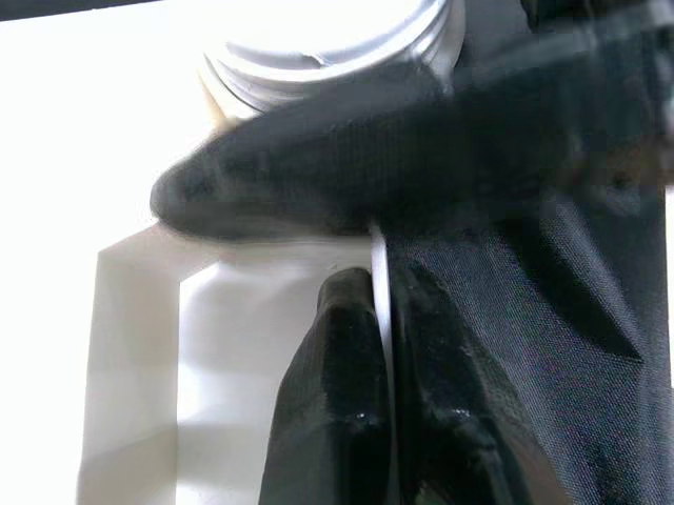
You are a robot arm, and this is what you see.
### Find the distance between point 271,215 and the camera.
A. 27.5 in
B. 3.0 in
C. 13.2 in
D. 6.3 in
B

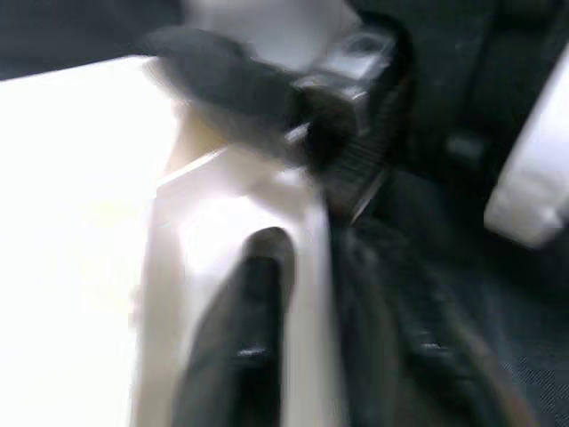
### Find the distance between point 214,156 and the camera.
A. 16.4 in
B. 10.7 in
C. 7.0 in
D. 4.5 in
D

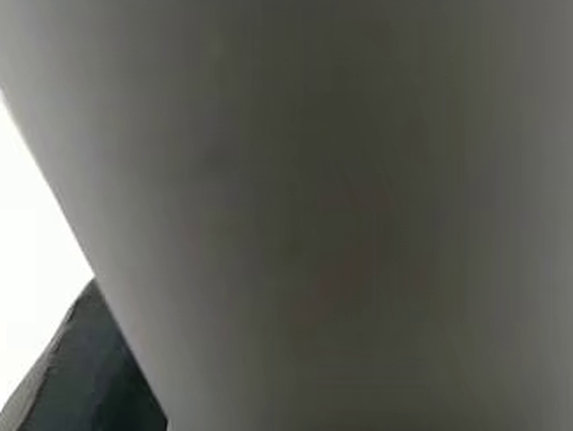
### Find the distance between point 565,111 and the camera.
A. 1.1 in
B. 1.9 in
B

